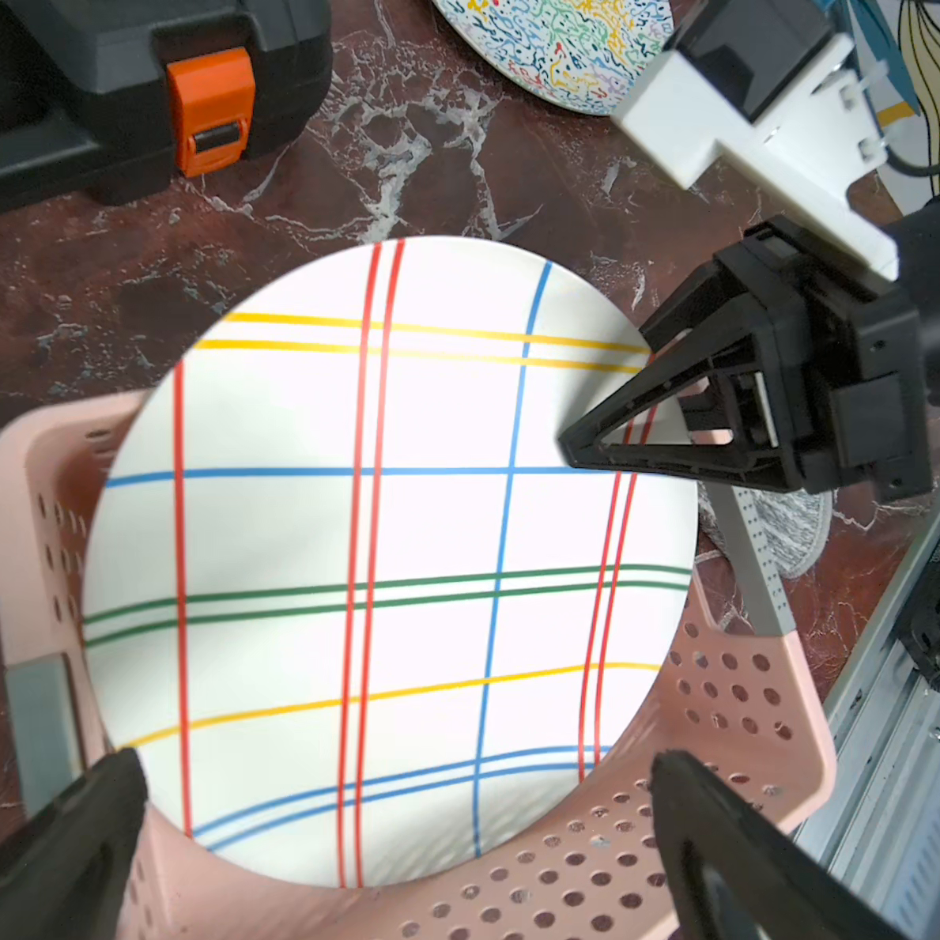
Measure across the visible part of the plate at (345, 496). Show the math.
Physical span ≈ 24.2 cm
Edges: (284, 276), (485, 850)
Span in the image = √((485 − 284)² + (850 − 276)²) = 608 px
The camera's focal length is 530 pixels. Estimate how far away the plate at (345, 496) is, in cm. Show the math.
Distance = focal length × physical span ÷ span in the image = 530 × 24.2 ÷ 608 = 21.1 cm
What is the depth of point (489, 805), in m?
0.240
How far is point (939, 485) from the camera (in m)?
0.467
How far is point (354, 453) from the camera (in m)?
0.194
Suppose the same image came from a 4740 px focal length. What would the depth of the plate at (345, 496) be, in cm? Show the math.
Distance = focal length × physical span ÷ span in the image = 4740 × 24.2 ÷ 608 = 188.7 cm
